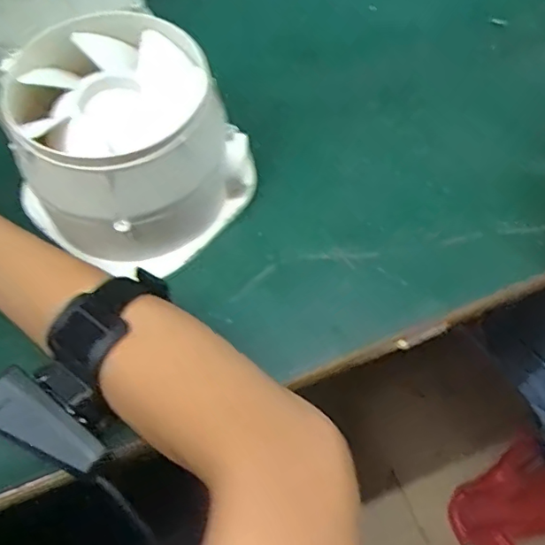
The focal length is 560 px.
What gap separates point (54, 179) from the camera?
309 millimetres

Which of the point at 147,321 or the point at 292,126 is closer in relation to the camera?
the point at 147,321

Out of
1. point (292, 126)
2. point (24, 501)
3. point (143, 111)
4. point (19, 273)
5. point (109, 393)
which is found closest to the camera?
point (109, 393)

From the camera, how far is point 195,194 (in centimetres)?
32.9

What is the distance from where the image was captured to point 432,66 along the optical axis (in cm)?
46.5

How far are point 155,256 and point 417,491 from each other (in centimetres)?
81.9

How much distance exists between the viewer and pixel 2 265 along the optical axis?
34.0 cm

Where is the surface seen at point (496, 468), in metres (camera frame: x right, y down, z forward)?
(0.350, 0.306, 0.886)

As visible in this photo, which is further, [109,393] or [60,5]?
[60,5]

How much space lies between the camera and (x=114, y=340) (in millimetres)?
278

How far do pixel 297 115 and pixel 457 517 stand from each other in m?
0.80

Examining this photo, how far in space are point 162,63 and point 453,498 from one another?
90.7cm

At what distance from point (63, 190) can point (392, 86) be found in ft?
0.93

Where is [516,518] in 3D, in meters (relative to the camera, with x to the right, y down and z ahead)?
(0.347, 0.351, 0.811)

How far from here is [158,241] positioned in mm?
355

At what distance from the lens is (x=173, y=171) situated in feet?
1.02

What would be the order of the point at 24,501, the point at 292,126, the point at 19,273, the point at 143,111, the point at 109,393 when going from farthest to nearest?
the point at 292,126
the point at 143,111
the point at 19,273
the point at 24,501
the point at 109,393

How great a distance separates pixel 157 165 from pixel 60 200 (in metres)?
0.06

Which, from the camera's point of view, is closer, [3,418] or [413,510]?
[3,418]

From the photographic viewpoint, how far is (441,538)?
97.7 centimetres

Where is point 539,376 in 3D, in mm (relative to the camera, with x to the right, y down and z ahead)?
(286, 111, 607)

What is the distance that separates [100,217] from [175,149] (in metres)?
0.06

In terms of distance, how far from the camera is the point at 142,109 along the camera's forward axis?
1.290 feet
